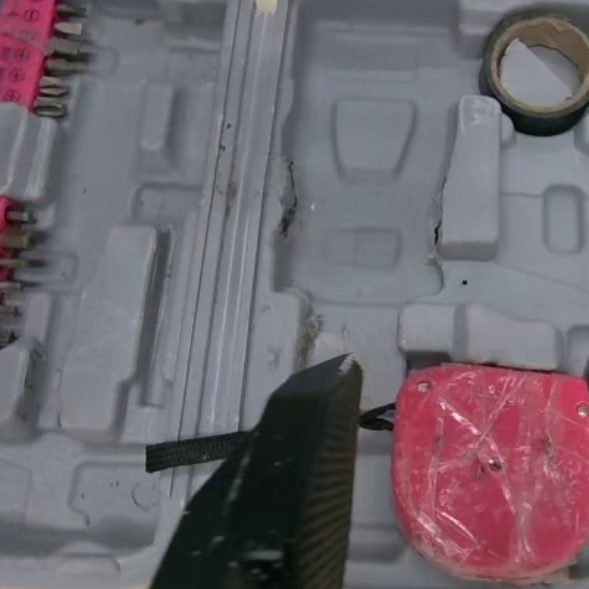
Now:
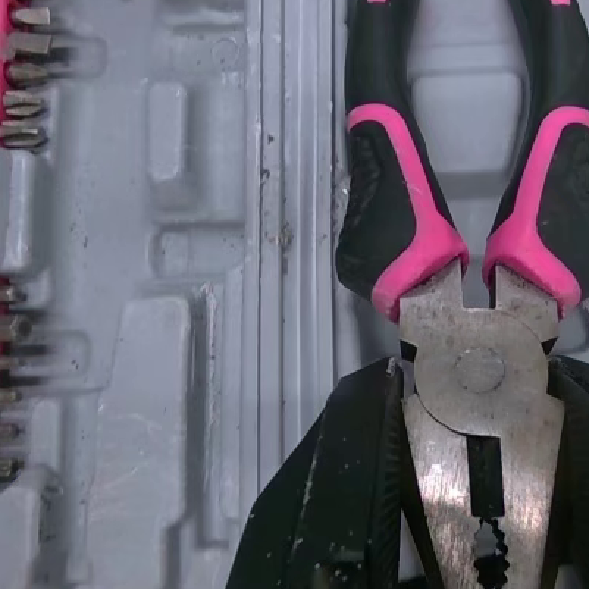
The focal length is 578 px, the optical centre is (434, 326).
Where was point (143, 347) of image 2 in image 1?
[119, 261]
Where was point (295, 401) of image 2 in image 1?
[224, 302]
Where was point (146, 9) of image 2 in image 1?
[151, 32]
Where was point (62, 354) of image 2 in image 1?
[56, 268]
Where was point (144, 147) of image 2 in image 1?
[138, 126]
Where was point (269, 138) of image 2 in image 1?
[228, 125]
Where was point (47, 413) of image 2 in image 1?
[41, 303]
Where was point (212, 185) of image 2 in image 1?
[184, 157]
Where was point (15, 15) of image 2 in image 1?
[56, 26]
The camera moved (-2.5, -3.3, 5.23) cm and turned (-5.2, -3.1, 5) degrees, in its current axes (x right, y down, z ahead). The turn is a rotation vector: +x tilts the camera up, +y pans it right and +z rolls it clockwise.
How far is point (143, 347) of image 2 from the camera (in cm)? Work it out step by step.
Match in image 1: (119, 261)
Lens distortion: small
Without the rotation = (119, 261) rotated by (5.2, 3.1, -5) degrees = (148, 236)
Parallax in y = 236 - 347 = -111 px
Pixels from centre = 236 - 326 = -90 px
Depth = (focal length × move down - pixels from centre × move ahead) / parallax = (578 × (-3.3) - (-90) × 5.23) / (-111) = (-1907.4 - (-470.7)) / (-111) = -1436.7 / (-111) = 12.9 cm
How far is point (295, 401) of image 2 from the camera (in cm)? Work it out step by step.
Match in image 1: (224, 302)
Lens distortion: small
Without the rotation = (224, 302) rotated by (5.2, 3.1, -5) degrees = (254, 267)
Parallax in y = 267 - 401 = -134 px
Pixels from centre = 267 - 326 = -59 px
Depth = (focal length × move down - pixels from centre × move ahead) / parallax = (578 × (-3.3) - (-59) × 5.23) / (-134) = (-1907.4 - (-308.57)) / (-134) = -1598.83 / (-134) = 11.9 cm
